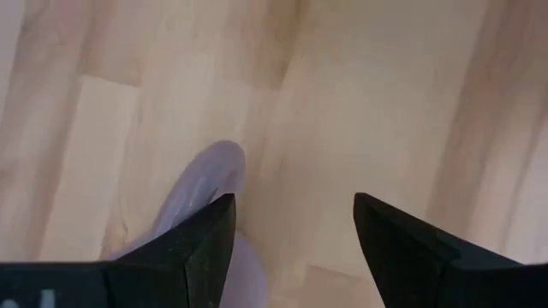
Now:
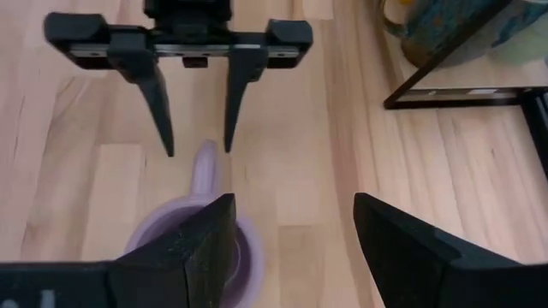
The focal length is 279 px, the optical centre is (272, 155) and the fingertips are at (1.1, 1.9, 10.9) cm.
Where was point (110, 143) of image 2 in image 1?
[96, 75]
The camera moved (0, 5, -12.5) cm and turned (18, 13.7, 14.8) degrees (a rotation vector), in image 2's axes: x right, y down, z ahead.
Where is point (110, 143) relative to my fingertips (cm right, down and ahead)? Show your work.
In image 1: (96, 75)
Lens distortion: small
Corrected for the turn = (96, 75) rotated by (-18, -13.7, -14.8) degrees = (-18, 223)
Parallax in x = -18 - 110 = -128 px
Pixels from centre = -18 - 272 = -290 px
Depth = (focal length * move right - pixels from centre * move ahead) / parallax = (279 * 0 - (-290) * (-12.5)) / (-128) = (0 - 3625) / (-128) = -3625 / (-128) = 28.3 cm
Right of the camera: about -16.6 cm
Down from the camera: about -1.3 cm
From the fingertips = (right, down, depth) - fingertips = (-16.6, -1.3, 28.3) - (1.1, 1.9, 10.9) = (-17.7, -3.2, 17.4) cm
Between the fingers? no
